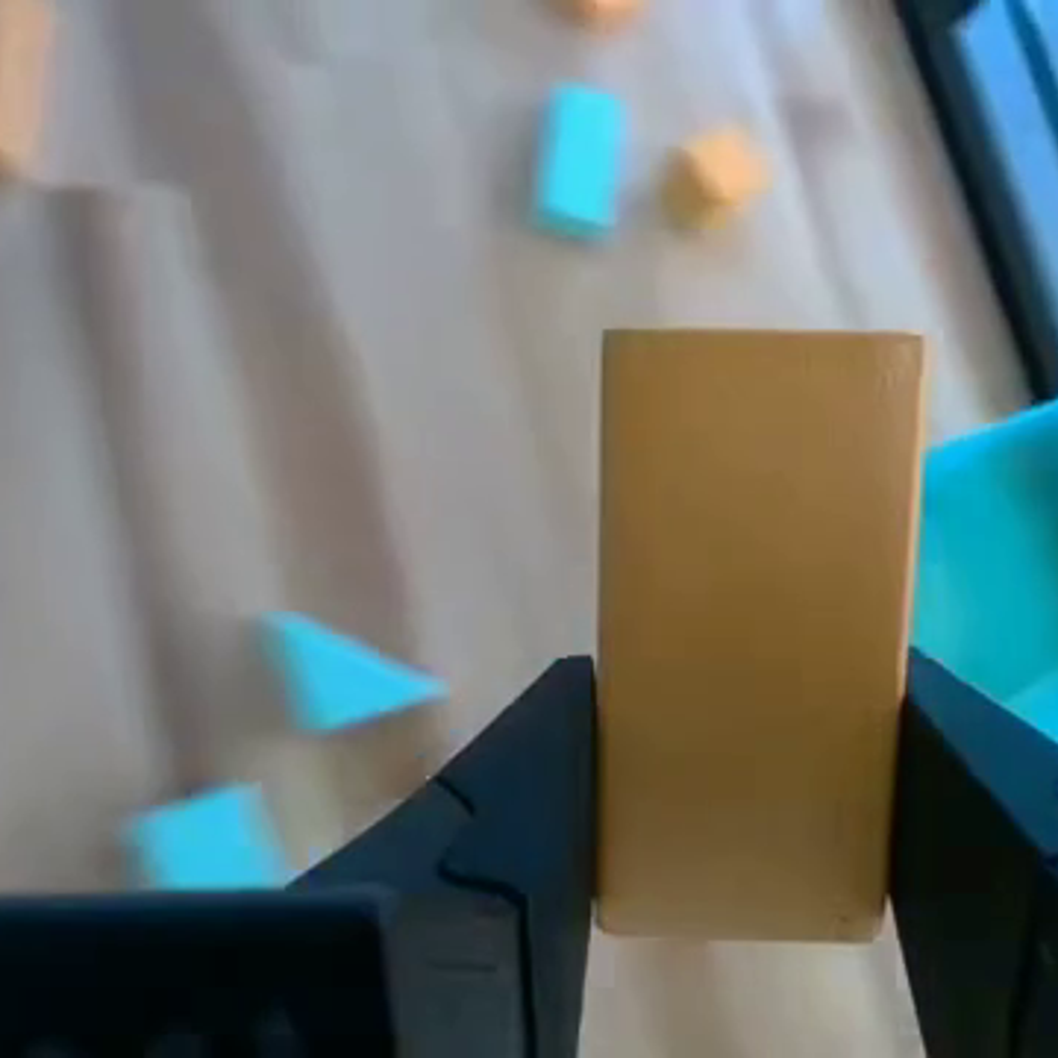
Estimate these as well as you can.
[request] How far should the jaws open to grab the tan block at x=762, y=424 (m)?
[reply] roughly 0.028 metres
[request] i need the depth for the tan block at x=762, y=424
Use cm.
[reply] roughly 8.6 centimetres
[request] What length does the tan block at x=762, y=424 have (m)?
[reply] roughly 0.058 metres
